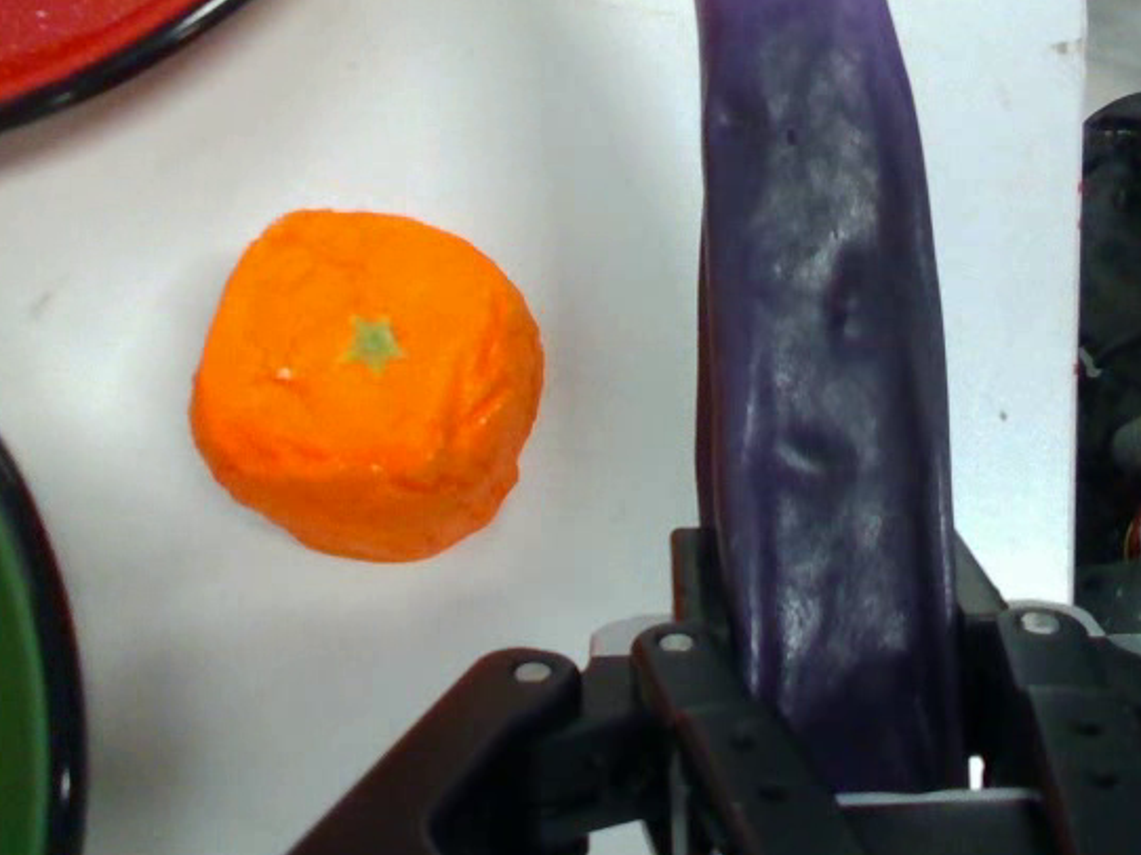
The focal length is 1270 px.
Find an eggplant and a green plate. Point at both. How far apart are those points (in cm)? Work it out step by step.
Eggplant: pixel (822, 342), depth ≈ 16.5 cm
Green plate: pixel (7, 668), depth ≈ 21.1 cm
Difference in the image plane ≈ 13.6 cm
Depth difference = 21.1 - 16.5 = 4.6 cm
Total distance = √(difference in the image plane² + depth difference²) = √(13.6² + 4.6²) = 14.4 cm
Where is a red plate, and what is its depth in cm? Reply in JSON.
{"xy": [45, 26], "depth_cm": 25.4}
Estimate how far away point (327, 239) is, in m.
0.213
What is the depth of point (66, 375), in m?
0.256
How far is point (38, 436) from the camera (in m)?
0.253
